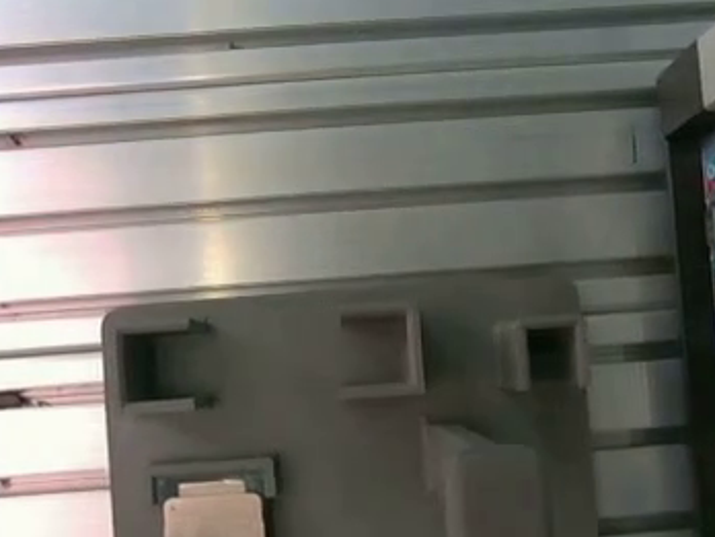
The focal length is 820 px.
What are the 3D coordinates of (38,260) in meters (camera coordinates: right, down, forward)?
(-0.147, -0.003, 0.375)

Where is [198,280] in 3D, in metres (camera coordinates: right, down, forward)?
(-0.073, 0.006, 0.375)

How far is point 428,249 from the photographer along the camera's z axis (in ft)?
1.240

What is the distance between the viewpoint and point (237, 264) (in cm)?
37.6

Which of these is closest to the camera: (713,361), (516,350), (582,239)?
(516,350)

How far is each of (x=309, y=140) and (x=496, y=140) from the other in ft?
0.286

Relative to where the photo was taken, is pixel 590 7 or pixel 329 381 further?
pixel 590 7

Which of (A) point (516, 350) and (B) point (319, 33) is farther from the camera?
(B) point (319, 33)

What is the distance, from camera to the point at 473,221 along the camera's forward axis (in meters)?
0.380

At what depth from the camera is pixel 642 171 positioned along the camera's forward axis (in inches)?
15.08

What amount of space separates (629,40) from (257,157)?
0.605 ft

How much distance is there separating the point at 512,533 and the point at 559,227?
0.621ft

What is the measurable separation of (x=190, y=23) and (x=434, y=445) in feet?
0.734

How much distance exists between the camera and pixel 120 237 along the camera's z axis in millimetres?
377

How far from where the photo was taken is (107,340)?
0.366 m

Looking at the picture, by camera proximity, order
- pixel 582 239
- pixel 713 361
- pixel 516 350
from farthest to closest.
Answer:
pixel 582 239 → pixel 713 361 → pixel 516 350

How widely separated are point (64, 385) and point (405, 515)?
167 mm

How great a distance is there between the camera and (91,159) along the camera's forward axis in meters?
0.380

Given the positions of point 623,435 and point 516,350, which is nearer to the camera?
point 516,350

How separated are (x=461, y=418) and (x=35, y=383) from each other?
19.5 cm

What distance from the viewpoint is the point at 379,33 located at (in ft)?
1.275

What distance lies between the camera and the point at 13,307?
37.6 centimetres

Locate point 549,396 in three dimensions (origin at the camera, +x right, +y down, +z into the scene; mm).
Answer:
(88, 58, 366)
